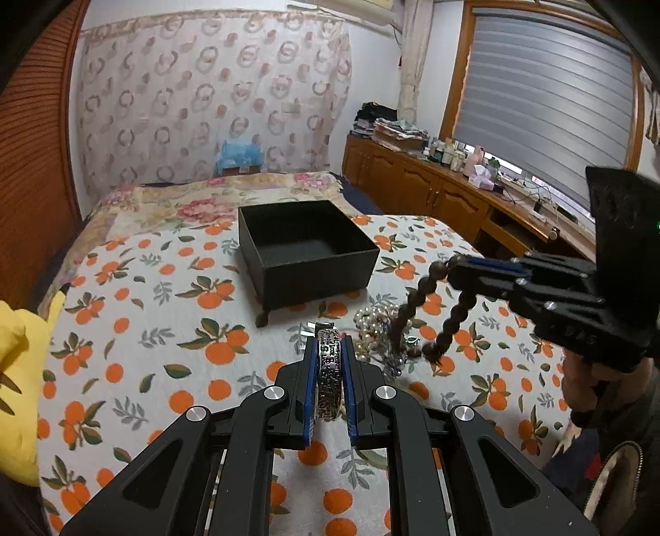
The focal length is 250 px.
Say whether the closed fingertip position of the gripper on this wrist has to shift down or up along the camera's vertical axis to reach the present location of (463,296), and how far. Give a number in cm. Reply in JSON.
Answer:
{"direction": "up", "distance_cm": 2.4}

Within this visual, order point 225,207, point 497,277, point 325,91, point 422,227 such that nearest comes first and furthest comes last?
point 497,277 < point 422,227 < point 225,207 < point 325,91

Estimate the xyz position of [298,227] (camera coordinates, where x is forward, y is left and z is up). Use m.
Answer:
(0.345, 0.044, 0.073)

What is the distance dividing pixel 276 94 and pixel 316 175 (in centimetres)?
93.2

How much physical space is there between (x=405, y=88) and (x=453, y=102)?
45.0 cm

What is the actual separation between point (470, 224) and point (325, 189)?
33.68 inches

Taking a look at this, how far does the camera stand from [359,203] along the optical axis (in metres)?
1.300

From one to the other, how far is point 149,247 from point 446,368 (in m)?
0.405

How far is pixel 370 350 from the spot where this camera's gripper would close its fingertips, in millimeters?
108

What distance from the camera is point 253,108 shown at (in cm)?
162.8

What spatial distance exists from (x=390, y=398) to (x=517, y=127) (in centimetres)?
198.9

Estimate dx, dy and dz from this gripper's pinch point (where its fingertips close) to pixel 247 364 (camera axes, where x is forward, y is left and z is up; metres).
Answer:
(0.072, 0.070, -0.037)

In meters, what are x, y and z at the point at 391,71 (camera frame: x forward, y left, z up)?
(1.756, -0.589, 2.004)

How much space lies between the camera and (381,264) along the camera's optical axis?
348 mm

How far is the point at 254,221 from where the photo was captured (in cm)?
30.9

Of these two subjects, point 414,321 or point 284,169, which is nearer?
point 414,321

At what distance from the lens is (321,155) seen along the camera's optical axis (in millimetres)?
2099

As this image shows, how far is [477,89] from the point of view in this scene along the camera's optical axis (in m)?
1.280

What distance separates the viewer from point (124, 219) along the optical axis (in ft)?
2.677

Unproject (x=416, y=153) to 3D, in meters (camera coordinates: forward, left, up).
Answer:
(1.619, -0.637, 0.933)

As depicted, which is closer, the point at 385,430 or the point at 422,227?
the point at 385,430

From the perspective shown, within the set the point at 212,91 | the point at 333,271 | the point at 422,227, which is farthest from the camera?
the point at 212,91

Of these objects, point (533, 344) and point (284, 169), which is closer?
point (533, 344)

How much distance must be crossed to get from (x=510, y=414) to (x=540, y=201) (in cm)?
157.2

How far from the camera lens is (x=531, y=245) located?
100.6 cm

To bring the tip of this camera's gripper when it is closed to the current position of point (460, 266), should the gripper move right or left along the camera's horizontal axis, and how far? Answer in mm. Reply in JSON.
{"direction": "right", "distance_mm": 83}

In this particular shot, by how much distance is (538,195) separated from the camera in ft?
3.654
